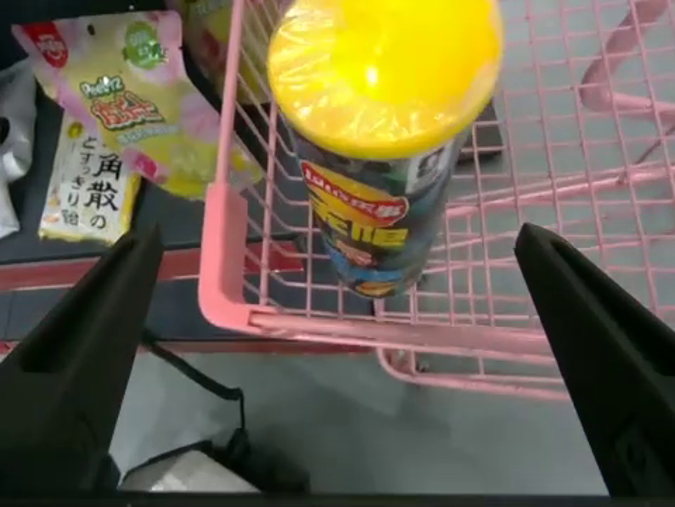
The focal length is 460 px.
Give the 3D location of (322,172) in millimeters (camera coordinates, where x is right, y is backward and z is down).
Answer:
(-6, -160, -28)

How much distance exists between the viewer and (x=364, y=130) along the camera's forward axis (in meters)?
0.129

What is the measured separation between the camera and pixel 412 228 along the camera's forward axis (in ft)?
0.652

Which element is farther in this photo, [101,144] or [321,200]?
[101,144]

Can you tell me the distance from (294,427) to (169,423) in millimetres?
262

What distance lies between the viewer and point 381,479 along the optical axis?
0.847 meters

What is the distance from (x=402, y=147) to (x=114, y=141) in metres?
0.387

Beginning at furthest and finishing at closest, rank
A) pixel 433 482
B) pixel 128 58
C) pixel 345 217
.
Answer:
pixel 433 482, pixel 128 58, pixel 345 217

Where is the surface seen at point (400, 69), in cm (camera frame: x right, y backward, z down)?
(1.7, -12.8, -5.0)

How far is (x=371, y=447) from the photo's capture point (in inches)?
34.04

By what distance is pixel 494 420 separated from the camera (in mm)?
838

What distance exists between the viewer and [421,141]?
0.129m

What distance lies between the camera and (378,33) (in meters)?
0.130

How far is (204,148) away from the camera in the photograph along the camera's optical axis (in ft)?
1.356

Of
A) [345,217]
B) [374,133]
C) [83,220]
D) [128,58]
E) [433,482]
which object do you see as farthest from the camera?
[433,482]

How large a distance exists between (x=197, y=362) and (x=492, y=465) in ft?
1.960

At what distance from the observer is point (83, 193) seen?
51.4cm

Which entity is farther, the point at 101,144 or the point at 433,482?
the point at 433,482

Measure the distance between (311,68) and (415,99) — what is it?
1.24 inches

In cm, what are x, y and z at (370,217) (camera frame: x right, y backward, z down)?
(1.2, -18.2, -1.4)

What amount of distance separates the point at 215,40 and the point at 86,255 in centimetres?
28.8

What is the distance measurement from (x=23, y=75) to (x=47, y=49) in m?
0.306

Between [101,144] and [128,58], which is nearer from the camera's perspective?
[128,58]
